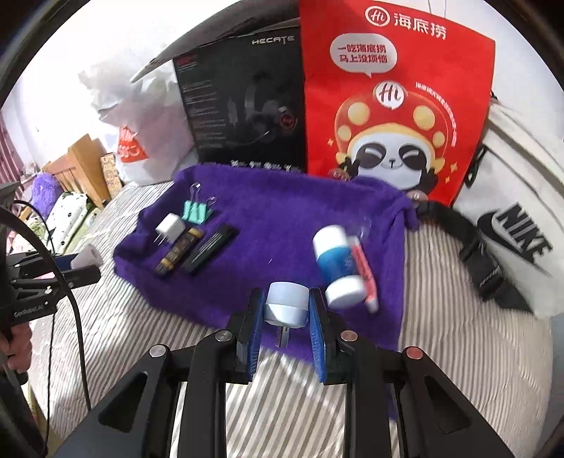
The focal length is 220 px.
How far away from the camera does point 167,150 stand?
32.7cm

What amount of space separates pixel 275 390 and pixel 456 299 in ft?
0.705

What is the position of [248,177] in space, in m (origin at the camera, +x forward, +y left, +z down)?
(0.303, 0.055, -0.091)

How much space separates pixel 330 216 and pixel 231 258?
0.133 m

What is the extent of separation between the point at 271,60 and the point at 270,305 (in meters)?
0.275

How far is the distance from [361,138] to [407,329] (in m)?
0.221

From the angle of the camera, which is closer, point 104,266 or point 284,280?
point 284,280

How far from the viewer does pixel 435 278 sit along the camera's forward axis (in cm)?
20.6

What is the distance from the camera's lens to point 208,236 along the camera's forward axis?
26.7cm

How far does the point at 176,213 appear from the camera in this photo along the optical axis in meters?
0.300

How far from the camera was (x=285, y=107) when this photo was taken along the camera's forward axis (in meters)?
0.251

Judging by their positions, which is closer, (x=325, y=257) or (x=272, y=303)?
(x=272, y=303)

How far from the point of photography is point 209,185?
0.323 meters

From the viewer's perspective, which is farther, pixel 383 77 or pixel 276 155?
pixel 276 155

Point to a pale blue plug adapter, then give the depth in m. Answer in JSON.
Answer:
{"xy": [286, 305], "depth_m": 0.105}

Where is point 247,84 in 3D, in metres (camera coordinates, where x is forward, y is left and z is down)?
(0.237, 0.053, -0.211)

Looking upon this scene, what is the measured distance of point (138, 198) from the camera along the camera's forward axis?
0.362m

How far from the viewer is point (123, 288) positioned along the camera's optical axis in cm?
23.0
